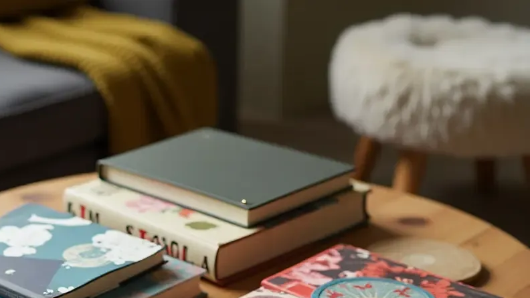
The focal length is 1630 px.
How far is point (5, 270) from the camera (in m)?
1.287
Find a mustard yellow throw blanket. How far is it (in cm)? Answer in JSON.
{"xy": [123, 67], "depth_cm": 210.7}
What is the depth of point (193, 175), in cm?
143.8
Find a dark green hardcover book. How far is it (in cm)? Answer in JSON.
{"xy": [226, 175], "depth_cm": 144.1}
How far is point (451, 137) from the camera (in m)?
2.067
